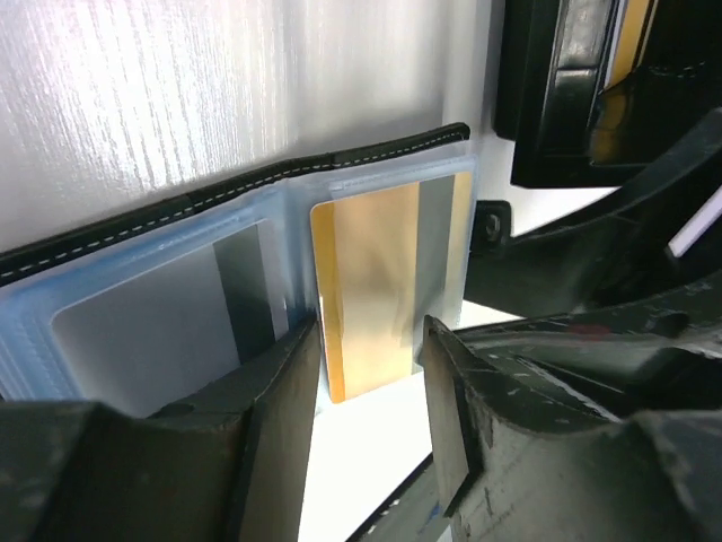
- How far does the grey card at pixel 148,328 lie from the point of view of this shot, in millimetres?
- 98 mm
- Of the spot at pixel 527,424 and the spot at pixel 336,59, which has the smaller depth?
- the spot at pixel 527,424
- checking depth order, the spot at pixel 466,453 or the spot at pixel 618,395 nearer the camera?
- the spot at pixel 466,453
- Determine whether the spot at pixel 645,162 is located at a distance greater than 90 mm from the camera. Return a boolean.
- true
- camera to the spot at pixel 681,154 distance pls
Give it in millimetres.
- 153 mm
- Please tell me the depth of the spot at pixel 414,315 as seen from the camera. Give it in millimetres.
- 168 mm
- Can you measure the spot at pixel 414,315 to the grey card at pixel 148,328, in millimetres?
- 97 mm
